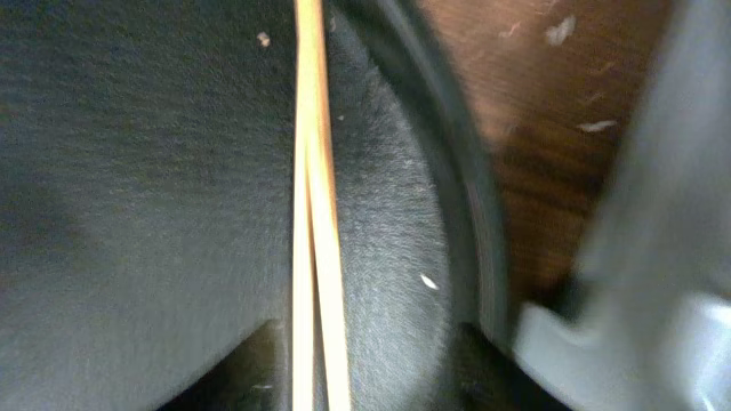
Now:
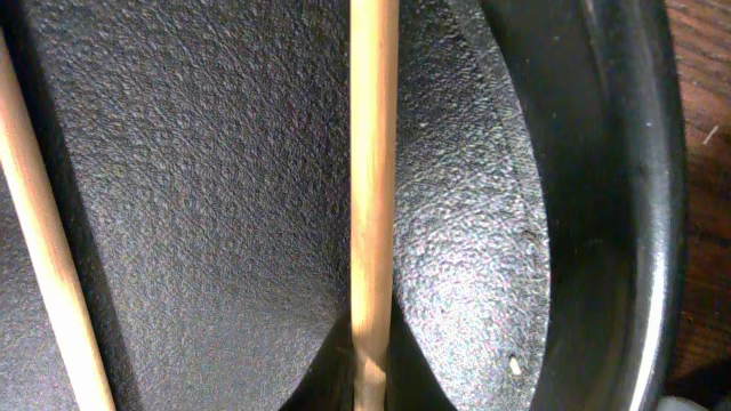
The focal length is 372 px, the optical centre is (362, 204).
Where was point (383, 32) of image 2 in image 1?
[312, 73]
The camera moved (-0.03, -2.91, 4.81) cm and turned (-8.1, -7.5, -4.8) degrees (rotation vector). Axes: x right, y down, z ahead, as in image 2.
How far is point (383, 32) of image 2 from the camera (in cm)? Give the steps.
In image 1: (312, 73)
Lens distortion: small
Corrected for the turn = (312, 73) rotated by (8.1, 7.5, 4.8) degrees = (373, 10)
Disparity in y = 10 - 32 = -22 px
Pixels from centre = 10 - 204 = -194 px
Depth = (focal length * move down - pixels from centre * move ahead) / disparity = (372 * (-2.91) - (-194) * 4.81) / (-22) = (-1082.52 - (-933.14)) / (-22) = -149.38 / (-22) = 6.8 cm
